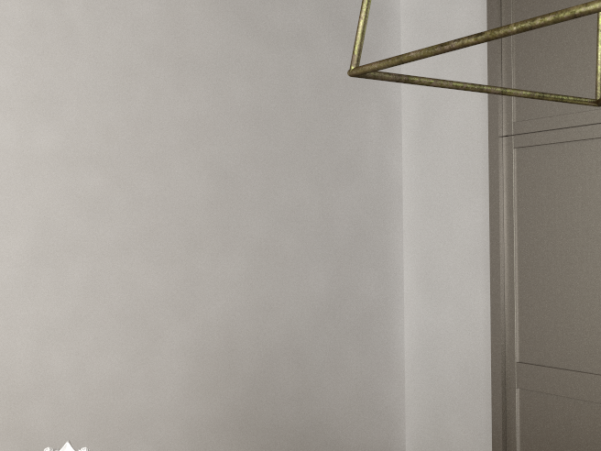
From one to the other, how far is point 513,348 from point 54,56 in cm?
201

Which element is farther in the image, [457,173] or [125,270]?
[457,173]

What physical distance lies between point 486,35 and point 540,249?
2.43m

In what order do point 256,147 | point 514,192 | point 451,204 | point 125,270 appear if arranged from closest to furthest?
point 514,192 < point 125,270 < point 256,147 < point 451,204

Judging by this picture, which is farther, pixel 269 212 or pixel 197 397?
pixel 269 212

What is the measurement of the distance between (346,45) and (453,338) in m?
1.47

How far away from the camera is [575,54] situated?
2.71 meters

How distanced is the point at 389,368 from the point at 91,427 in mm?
1554

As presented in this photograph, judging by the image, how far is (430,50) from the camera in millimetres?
545

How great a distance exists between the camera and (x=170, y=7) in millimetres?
3351

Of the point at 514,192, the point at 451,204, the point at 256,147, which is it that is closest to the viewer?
the point at 514,192

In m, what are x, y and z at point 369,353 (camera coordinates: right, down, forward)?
(0.33, 0.62, 3.96)

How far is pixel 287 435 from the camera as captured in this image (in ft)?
12.0

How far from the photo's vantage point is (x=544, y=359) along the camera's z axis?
2.81 metres

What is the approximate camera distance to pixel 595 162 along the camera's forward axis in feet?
8.70

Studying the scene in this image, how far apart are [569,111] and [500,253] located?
54 cm

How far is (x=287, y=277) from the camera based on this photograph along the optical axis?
12.1 feet

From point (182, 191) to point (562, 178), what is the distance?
58.6 inches

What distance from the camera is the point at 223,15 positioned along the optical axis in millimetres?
3500

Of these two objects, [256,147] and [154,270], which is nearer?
[154,270]

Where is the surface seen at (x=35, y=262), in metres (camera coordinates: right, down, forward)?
(-1.00, 0.14, 3.00)

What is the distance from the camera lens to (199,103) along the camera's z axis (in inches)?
135

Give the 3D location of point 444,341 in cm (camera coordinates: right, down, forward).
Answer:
(68, 55, 387)
